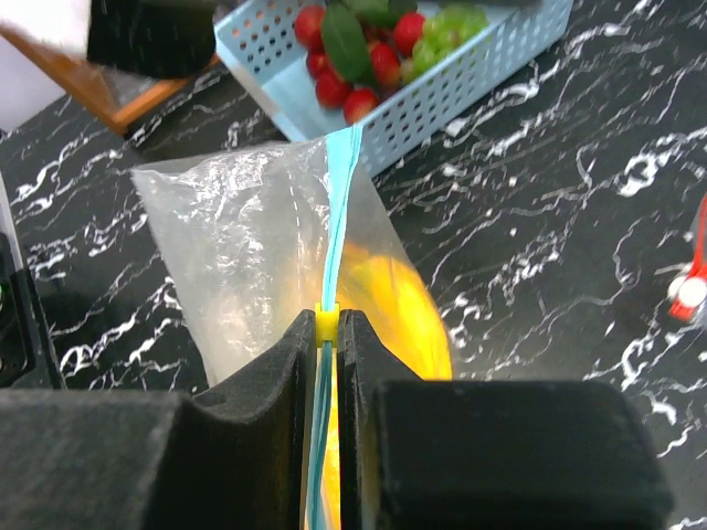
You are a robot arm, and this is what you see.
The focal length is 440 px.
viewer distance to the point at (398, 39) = 38.3 cm
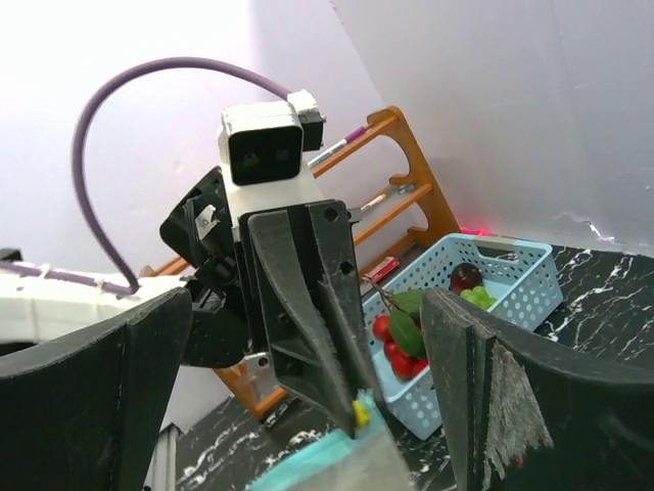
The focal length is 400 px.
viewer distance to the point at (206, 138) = 74.1 cm
